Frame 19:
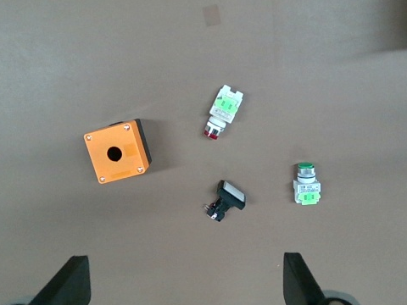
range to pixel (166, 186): 553 millimetres.
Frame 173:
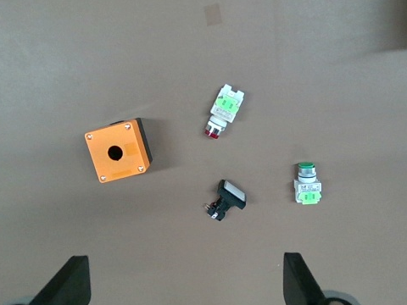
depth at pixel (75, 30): 498 millimetres.
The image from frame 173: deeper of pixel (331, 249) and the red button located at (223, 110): Pixel (331, 249).
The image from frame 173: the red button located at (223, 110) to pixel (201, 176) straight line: 120 millimetres.
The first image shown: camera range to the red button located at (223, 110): 498 millimetres.
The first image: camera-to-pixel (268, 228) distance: 567 millimetres.
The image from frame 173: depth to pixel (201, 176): 548 millimetres.
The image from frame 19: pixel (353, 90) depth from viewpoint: 513 millimetres.
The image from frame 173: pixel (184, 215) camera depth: 564 millimetres.
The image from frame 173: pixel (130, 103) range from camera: 522 millimetres.
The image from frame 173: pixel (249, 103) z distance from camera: 520 millimetres.
